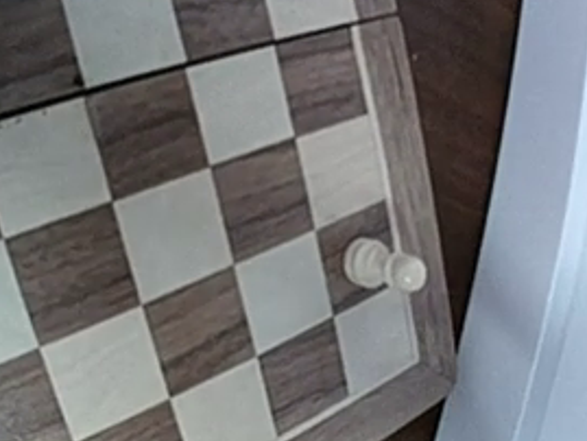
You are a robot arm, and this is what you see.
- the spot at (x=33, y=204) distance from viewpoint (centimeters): 17.4
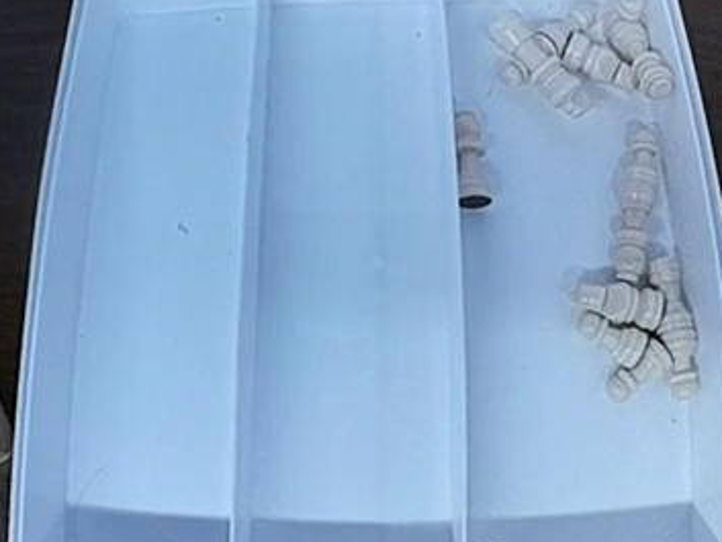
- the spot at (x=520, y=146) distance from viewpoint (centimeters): 29.5
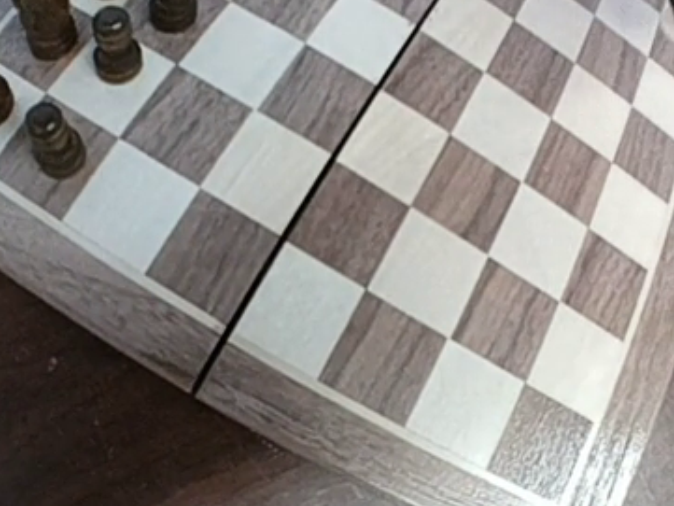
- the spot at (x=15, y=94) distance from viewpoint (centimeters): 17.8
